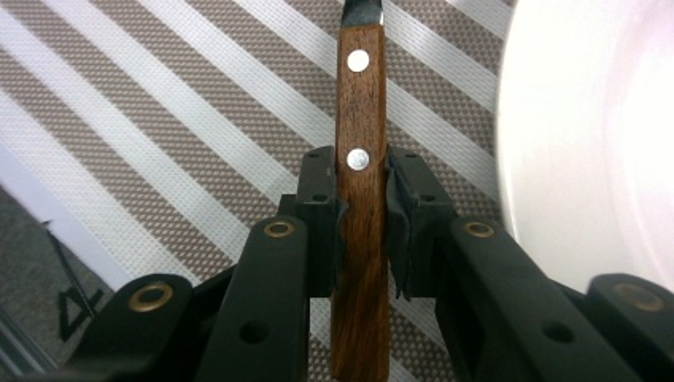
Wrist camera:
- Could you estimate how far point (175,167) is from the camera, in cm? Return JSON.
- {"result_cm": 11.9}
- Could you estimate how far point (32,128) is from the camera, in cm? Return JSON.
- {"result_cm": 12.7}
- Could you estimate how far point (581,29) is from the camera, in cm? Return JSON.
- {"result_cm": 9.0}
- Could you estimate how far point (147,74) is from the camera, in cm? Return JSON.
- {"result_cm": 12.6}
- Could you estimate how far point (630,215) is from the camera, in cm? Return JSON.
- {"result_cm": 9.8}
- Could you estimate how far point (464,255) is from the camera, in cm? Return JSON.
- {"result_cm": 6.6}
